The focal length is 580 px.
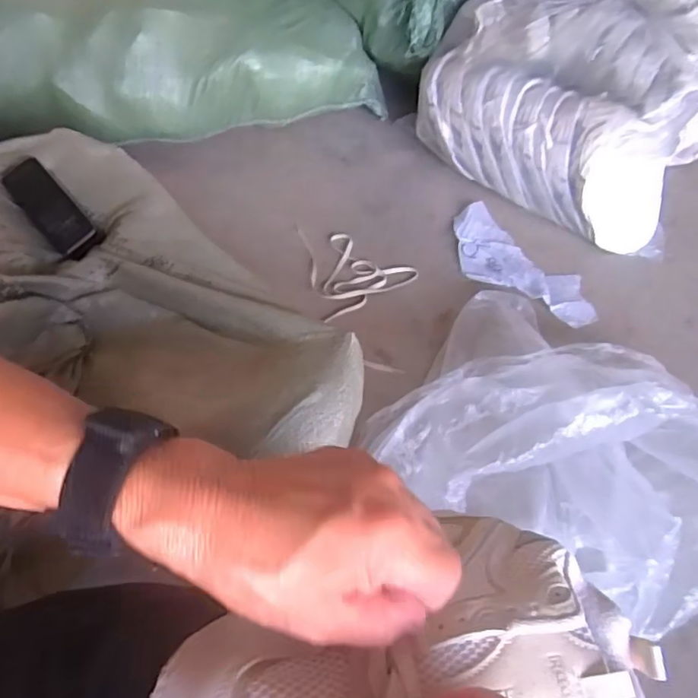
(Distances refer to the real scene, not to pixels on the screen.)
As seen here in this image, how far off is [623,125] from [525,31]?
0.211 meters

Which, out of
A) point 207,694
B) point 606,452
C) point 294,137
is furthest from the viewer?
point 294,137

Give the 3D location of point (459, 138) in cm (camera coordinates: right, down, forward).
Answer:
(19.4, -36.9, 100.6)

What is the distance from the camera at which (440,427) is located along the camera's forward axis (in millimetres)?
639

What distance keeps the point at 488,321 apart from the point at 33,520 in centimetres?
66.6

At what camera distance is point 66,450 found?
0.208m

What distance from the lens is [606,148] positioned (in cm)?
85.4

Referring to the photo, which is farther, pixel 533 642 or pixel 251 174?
pixel 251 174

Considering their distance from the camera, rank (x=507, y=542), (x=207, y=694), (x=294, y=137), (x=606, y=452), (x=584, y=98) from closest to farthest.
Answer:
(x=207, y=694)
(x=507, y=542)
(x=606, y=452)
(x=584, y=98)
(x=294, y=137)

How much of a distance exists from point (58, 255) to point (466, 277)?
1.960ft

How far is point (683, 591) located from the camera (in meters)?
0.560

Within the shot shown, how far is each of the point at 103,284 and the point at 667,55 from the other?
2.662 feet

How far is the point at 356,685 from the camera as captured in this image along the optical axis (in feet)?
0.807

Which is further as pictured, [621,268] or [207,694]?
[621,268]

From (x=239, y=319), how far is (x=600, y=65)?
64.3 cm

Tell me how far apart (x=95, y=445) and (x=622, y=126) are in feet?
2.853

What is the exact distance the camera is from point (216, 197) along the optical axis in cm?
111.0

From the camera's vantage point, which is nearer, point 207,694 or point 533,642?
point 207,694

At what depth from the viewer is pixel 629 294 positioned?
0.889 m

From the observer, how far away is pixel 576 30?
2.801ft

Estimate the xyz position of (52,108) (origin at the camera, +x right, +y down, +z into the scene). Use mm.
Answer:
(-547, -445, 1063)

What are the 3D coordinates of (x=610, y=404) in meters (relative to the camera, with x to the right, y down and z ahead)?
(0.257, 0.055, 0.565)

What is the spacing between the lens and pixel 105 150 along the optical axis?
780mm
